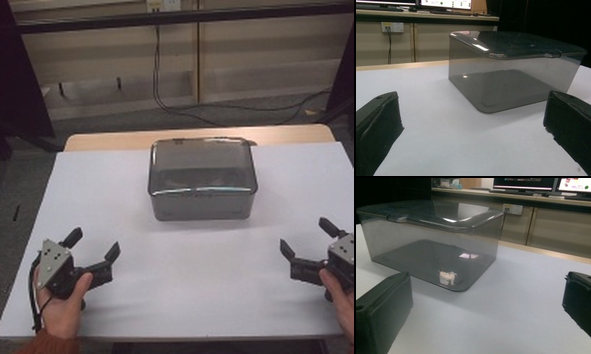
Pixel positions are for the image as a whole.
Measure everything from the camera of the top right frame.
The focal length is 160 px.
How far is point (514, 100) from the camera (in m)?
0.27
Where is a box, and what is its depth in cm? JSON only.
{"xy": [509, 69], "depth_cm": 23.4}
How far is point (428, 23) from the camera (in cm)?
110.6
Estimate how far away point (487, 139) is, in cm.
21.4
